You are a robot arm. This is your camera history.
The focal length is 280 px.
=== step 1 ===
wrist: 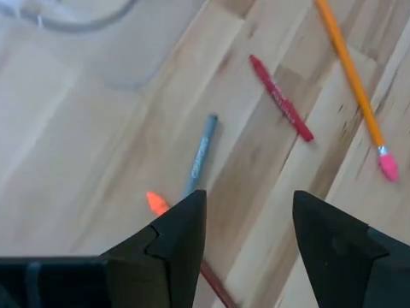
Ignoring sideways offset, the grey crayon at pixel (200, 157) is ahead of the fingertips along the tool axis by 108 mm.
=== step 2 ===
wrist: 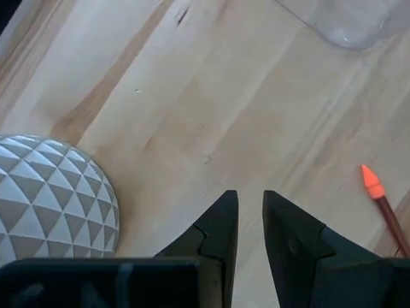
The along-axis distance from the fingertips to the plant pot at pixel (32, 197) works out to 15 mm.
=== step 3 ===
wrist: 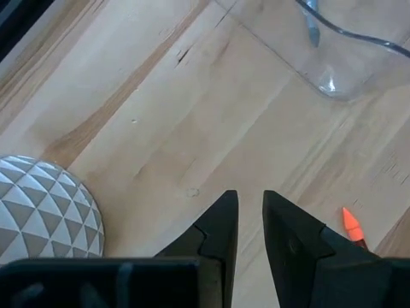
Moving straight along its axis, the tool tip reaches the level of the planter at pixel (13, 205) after 17 mm.
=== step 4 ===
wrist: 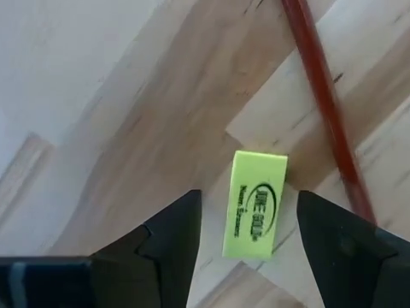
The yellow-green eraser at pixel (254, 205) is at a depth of 111 mm.
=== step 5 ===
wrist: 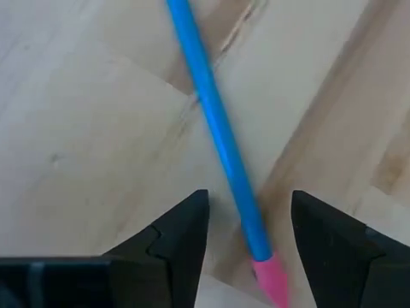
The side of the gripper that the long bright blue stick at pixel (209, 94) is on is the left.
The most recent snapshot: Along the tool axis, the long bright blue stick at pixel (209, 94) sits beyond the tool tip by 8 mm.
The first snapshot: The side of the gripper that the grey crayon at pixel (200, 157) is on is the left.
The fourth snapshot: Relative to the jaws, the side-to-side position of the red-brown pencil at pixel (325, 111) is 26 mm right.
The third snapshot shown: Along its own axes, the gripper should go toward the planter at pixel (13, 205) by 112 mm left and 11 mm down.
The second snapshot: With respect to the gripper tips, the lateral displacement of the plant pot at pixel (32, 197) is 101 mm left.
